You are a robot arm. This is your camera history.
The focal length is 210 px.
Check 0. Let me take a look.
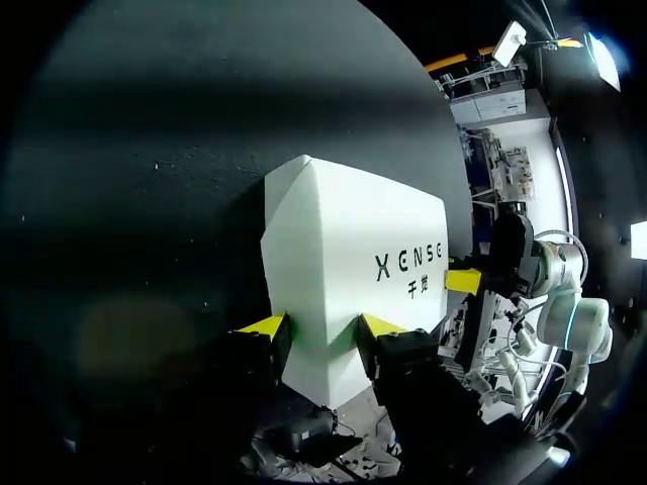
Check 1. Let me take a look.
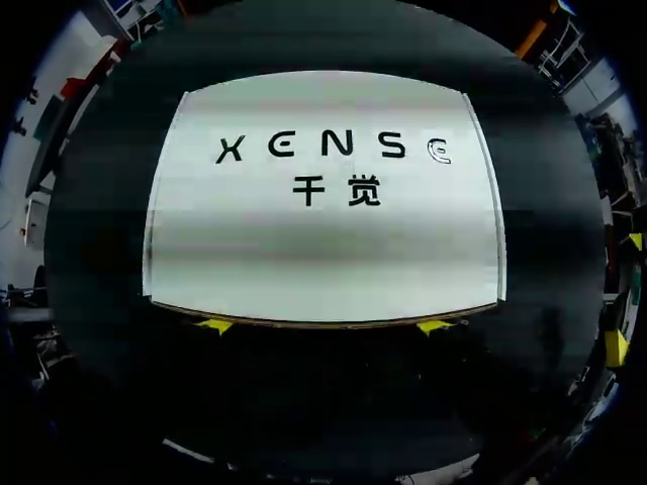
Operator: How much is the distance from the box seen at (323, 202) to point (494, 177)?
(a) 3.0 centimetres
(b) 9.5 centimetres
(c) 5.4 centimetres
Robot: (b)
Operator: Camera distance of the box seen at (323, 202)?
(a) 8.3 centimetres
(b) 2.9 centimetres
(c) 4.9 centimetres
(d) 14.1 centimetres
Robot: (a)
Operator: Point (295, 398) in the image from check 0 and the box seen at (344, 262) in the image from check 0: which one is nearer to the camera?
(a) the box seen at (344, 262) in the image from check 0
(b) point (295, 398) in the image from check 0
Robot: (a)
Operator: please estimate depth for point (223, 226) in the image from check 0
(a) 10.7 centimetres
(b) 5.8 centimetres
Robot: (a)
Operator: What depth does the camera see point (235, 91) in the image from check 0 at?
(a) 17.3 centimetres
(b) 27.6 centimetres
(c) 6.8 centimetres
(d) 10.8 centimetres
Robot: (d)
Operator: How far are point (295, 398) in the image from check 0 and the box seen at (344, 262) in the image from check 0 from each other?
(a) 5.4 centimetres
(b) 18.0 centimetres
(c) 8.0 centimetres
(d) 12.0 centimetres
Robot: (d)
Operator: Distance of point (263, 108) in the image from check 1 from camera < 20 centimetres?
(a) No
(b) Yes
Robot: (b)
